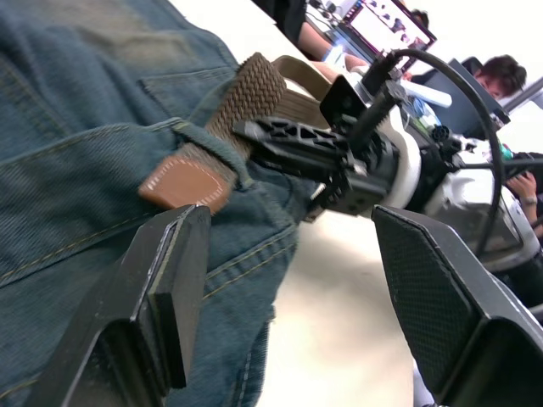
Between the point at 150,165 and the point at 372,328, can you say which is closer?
the point at 150,165

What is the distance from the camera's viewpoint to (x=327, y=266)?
9.70 inches

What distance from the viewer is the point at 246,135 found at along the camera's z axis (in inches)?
7.69

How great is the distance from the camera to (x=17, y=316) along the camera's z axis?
11.4cm

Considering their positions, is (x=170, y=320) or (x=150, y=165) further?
(x=150, y=165)

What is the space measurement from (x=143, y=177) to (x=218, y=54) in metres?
0.220

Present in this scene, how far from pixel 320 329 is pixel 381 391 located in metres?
0.055

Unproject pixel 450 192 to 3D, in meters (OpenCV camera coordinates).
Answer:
(0.118, -0.007, 0.218)

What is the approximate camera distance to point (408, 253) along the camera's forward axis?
0.249 ft

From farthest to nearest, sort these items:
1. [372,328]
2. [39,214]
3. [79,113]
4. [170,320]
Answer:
[372,328], [79,113], [39,214], [170,320]

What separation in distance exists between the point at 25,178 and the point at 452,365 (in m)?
0.154

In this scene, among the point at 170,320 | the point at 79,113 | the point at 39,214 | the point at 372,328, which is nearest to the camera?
the point at 170,320

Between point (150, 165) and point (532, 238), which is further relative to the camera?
point (532, 238)

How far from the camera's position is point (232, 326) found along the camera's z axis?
0.148m

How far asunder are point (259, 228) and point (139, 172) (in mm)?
67

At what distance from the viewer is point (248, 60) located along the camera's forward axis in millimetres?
211

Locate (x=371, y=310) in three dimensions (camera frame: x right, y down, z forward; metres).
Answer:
(0.075, 0.080, 0.249)

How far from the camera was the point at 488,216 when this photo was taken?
0.719ft

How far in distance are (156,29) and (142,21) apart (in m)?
0.012

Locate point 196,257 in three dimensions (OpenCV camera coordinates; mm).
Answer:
(-17, 13, 79)

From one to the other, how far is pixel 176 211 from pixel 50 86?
14.7cm

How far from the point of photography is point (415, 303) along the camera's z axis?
0.072 metres

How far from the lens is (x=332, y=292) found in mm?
233
